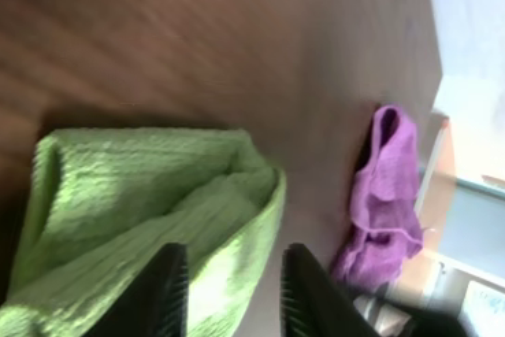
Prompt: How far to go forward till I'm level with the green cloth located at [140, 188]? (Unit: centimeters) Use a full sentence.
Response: Along the tool axis, the green cloth located at [140, 188] sits beyond the tool tip by 7.0 centimeters.

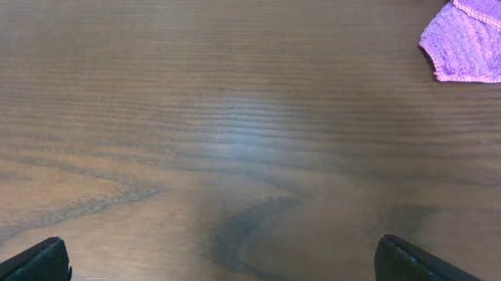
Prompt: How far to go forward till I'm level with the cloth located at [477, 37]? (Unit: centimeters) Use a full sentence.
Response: Along the tool axis, the cloth located at [477, 37] sits beyond the tool tip by 16.2 centimeters.

